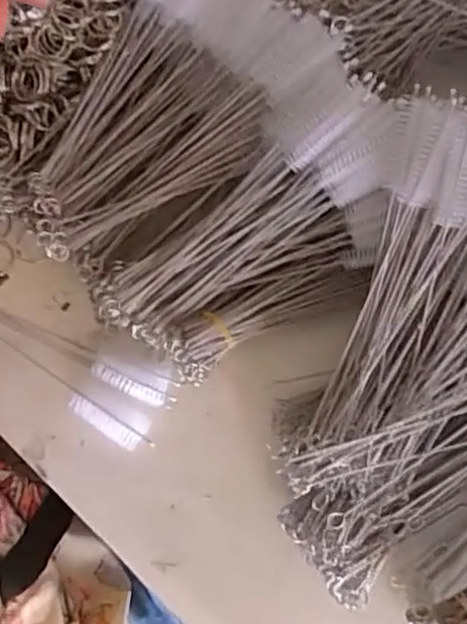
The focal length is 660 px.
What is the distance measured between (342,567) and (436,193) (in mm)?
221

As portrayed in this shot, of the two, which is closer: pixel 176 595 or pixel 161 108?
pixel 176 595

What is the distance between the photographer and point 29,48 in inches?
17.66

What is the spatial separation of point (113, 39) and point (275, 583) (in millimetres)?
361

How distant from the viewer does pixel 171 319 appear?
410 millimetres

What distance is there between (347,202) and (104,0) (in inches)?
8.14

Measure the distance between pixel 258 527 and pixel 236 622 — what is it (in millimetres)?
58

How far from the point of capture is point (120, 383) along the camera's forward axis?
1.326 feet

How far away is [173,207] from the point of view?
41.9cm

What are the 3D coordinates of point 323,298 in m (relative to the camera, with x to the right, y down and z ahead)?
(0.056, -0.008, 0.421)

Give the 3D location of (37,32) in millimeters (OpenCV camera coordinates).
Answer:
(-130, -183, 444)

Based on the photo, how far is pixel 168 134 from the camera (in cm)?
42.6

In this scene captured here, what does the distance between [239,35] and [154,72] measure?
2.31 inches

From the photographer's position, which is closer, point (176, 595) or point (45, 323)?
point (176, 595)

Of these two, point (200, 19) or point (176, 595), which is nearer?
point (176, 595)

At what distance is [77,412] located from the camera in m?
0.407

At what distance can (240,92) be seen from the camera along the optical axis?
420 millimetres

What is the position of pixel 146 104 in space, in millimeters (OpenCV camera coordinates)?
(-57, -133, 433)

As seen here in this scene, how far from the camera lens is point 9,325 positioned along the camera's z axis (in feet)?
1.378

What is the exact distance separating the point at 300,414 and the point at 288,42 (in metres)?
0.229

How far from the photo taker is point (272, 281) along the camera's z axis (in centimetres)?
41.6
